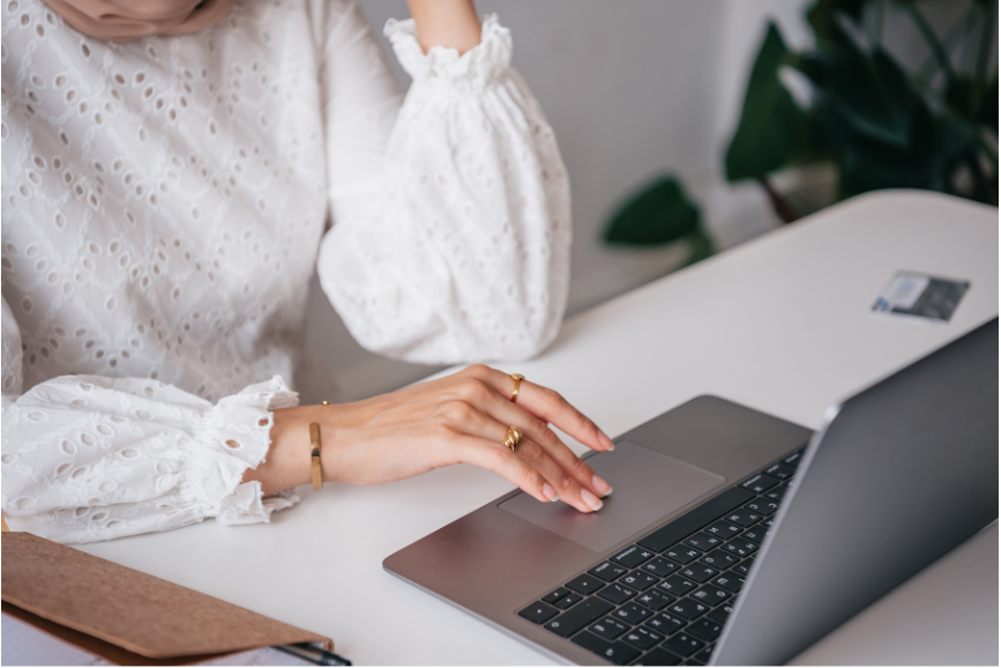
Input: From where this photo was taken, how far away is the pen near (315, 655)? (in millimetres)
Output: 728 millimetres.
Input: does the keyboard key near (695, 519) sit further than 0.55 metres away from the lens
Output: Yes.
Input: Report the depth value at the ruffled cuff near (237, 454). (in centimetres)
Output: 89.4 centimetres.
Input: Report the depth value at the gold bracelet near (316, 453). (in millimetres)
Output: 901 millimetres.
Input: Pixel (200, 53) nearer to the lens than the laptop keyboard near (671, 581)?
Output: No.
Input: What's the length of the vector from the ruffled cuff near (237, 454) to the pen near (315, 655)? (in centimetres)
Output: 20.3 centimetres.
